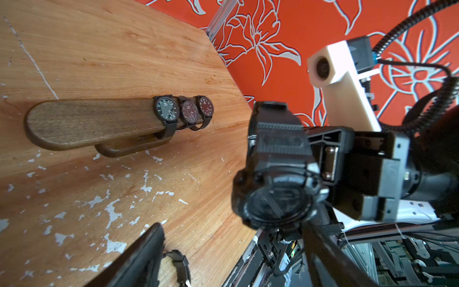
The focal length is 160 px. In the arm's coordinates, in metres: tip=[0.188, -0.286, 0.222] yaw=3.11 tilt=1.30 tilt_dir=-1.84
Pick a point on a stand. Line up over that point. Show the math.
Stand: pixel (86, 121)
Going straight down, the gripper lands at: (130, 266)
Error right in the image ≈ -0.115 m
Error up in the image ≈ 0.110 m
Image right, in the arm's axes = (cos(yaw), sin(yaw)) = (cos(3.11), sin(3.11)) = (-1.000, 0.032)
Image up, in the arm's axes = (-sin(yaw), cos(yaw)) = (-0.032, -1.000)
Move = error right · image right + error up · image up = -0.115 · (-1.000, 0.032) + 0.110 · (-0.032, -1.000) = (0.111, -0.114) m
Target = tip + move = (0.188, -0.286) + (0.111, -0.114) = (0.299, -0.400) m
Length of the move = √(0.111² + (-0.114)²) = 0.159 m
Lined up before the move (within 0.02 m)? 0.159 ≥ 0.02, so no
